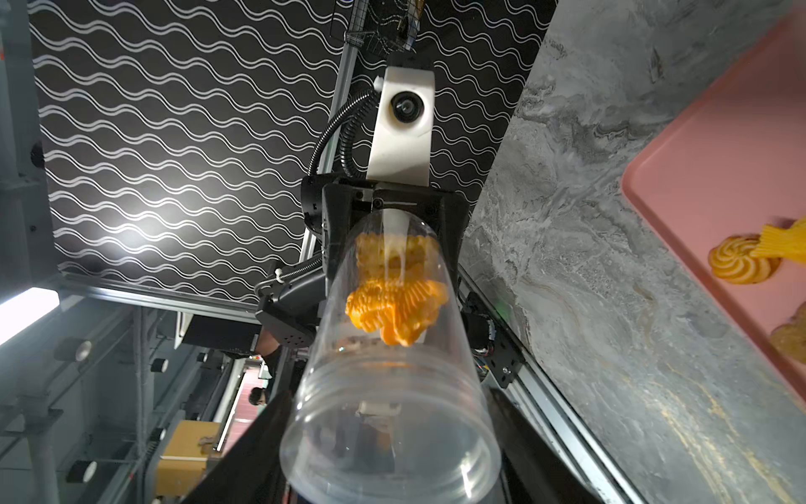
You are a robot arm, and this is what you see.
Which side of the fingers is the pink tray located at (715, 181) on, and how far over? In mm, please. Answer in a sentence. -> I need to move sideways to line up with the pink tray located at (715, 181), and the move is 326 millimeters right.
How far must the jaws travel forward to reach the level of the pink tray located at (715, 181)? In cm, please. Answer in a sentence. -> Along where the gripper points, the separation between its tips and the pink tray located at (715, 181) is 22 centimeters.
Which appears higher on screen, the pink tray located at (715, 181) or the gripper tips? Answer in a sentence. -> In the photo, the pink tray located at (715, 181) appears higher than the gripper tips.
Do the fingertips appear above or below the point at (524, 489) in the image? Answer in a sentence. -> In the image, the fingertips are above the point at (524, 489).
